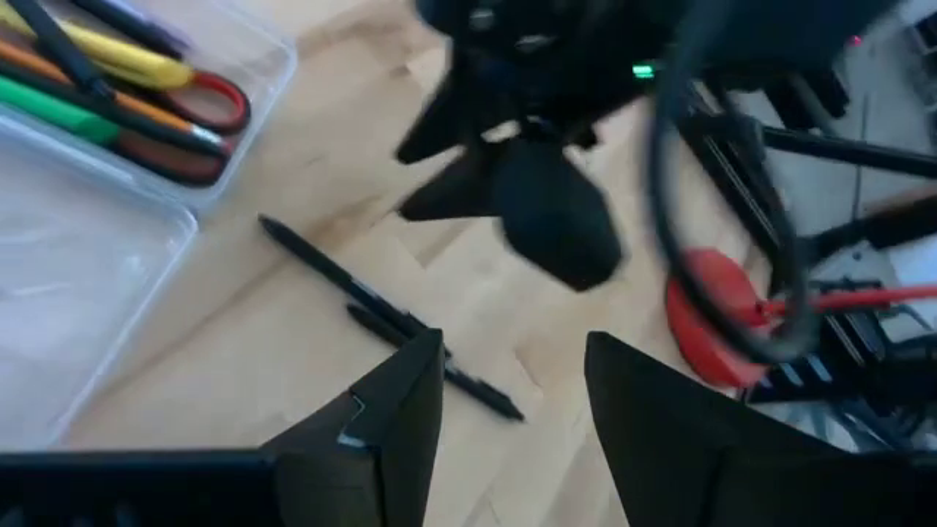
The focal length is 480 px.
left-right and up-down from the gripper axis to the red-handled scissors located at x=205, y=101 - Left 17.8 centimeters; up 5.3 centimeters
the pen located at x=384, y=314 lateral offset from the gripper axis - Left 7.4 centimeters
